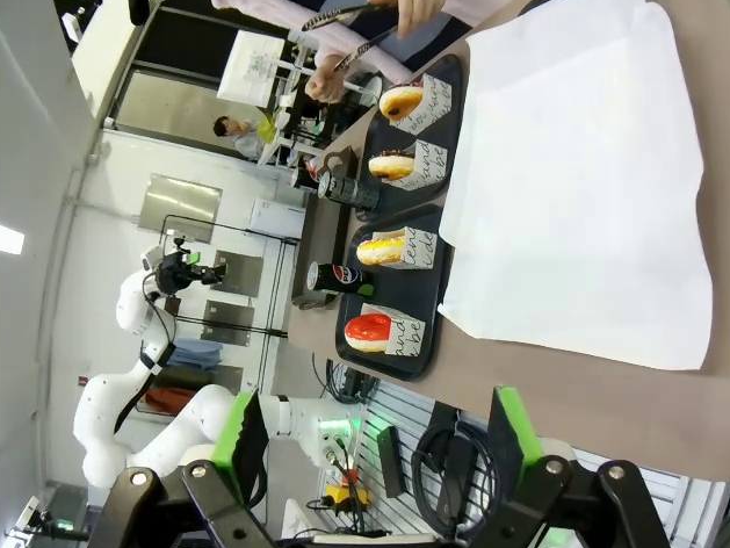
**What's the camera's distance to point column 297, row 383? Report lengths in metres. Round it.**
3.69

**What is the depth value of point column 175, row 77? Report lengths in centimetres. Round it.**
389

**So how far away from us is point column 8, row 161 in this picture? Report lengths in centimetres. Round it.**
201

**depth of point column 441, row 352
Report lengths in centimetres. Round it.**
55

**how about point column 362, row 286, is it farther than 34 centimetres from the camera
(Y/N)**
Y

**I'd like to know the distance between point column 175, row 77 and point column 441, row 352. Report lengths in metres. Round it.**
4.56

